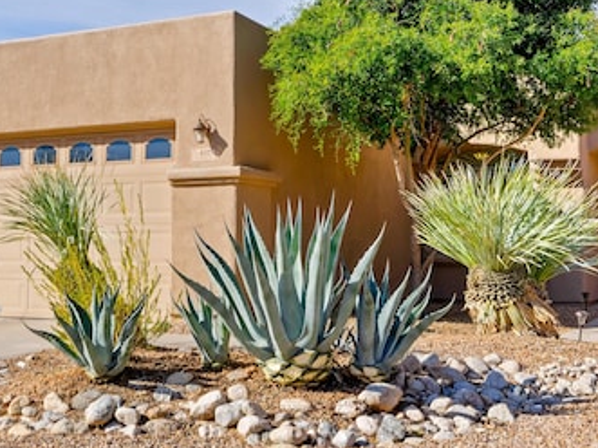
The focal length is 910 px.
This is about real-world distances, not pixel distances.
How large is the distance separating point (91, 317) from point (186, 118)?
6.16 meters

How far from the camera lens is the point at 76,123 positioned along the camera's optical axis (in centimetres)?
1333

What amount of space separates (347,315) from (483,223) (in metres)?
3.65

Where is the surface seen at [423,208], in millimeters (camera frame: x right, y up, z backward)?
(1430, 178, -10550)

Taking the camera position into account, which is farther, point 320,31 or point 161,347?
point 320,31

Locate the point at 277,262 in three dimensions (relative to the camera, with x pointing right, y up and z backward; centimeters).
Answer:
(-16, -28, -659)

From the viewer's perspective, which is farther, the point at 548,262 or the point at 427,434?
the point at 548,262

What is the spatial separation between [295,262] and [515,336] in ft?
13.4

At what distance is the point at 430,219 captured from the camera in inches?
411

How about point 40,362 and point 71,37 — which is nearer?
point 40,362

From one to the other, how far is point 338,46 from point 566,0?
11.9 feet

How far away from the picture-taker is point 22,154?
550 inches

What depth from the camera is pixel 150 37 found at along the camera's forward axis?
13.0 m

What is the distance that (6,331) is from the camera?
39.0 feet

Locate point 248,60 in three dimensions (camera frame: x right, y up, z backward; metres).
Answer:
(-0.72, 2.32, -12.87)

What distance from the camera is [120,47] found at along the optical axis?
13.1 m

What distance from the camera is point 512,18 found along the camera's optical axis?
38.5 feet

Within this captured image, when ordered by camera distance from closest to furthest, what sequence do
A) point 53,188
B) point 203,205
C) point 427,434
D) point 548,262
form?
point 427,434 < point 53,188 < point 548,262 < point 203,205

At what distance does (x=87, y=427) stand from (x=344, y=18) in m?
7.48

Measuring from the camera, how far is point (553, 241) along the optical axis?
984 cm

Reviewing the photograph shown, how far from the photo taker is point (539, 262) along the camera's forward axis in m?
10.0

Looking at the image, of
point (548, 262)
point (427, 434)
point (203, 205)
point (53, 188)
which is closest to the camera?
point (427, 434)

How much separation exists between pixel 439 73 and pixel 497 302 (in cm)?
307
